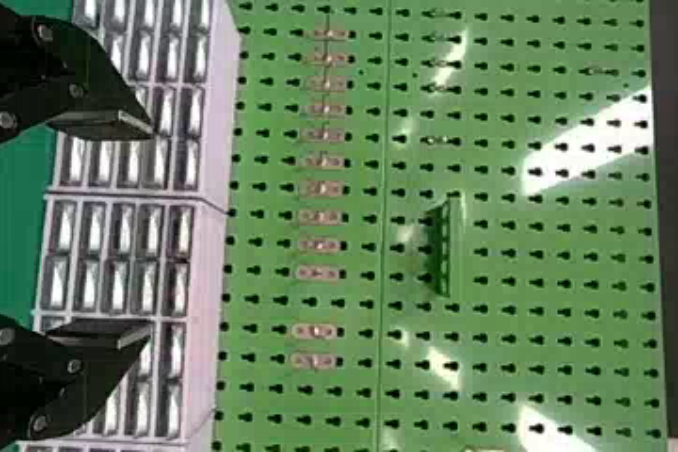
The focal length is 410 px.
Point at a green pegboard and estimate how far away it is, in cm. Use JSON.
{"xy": [492, 306], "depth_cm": 71.3}
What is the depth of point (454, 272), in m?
0.636
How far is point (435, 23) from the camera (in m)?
0.770
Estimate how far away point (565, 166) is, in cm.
74.0
